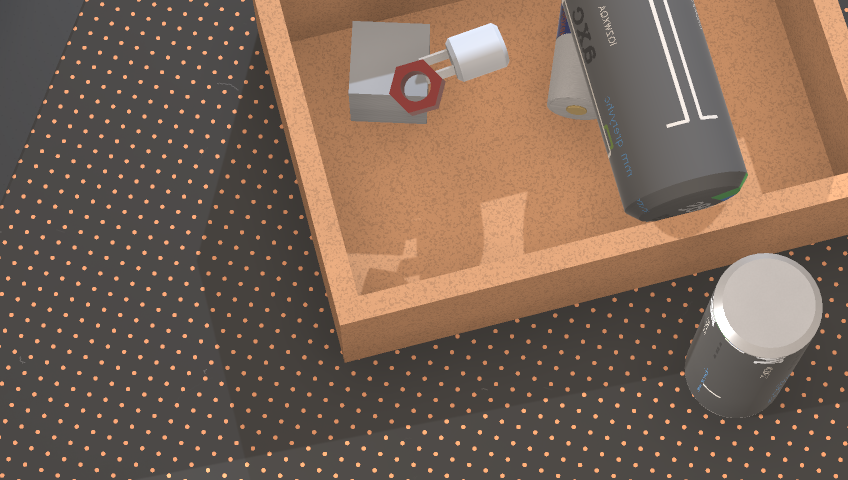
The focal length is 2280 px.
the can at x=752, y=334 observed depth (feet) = 3.6
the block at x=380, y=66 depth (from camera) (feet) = 4.1
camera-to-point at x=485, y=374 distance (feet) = 4.0
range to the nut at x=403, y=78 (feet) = 4.0
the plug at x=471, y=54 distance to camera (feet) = 4.0
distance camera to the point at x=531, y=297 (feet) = 4.0
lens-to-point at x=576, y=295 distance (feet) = 4.0
